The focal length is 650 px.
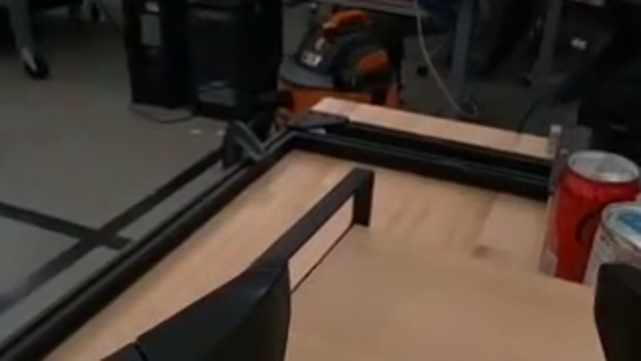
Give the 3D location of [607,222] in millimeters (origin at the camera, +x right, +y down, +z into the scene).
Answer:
(179, 27, 391)

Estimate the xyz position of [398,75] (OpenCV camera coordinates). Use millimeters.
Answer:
(314, -418, 2593)

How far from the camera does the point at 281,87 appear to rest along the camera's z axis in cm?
248.6

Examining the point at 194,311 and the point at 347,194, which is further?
the point at 347,194

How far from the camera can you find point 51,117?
2972 mm

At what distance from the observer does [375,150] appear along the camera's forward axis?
77.0 centimetres

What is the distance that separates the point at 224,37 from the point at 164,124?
0.47 meters

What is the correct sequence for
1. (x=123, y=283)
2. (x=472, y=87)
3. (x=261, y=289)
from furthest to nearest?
(x=472, y=87) > (x=123, y=283) > (x=261, y=289)

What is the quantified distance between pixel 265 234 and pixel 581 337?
0.39 meters

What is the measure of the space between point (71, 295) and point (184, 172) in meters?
2.10

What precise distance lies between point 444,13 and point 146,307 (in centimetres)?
309.6

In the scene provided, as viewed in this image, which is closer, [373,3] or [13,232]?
[13,232]

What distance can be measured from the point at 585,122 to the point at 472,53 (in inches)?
108.76

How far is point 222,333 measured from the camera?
78 millimetres

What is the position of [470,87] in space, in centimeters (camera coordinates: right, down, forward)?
(76.9, -47.2, 327.4)

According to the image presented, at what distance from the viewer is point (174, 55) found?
9.931 ft

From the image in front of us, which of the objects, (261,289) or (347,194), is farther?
(347,194)

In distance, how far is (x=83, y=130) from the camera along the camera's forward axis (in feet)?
9.45

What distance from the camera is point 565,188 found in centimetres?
49.3

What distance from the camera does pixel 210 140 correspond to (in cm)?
285.5

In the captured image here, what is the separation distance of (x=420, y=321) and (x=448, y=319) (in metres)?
0.01

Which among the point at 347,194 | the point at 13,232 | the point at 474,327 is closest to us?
the point at 474,327

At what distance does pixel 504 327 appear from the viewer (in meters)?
0.29
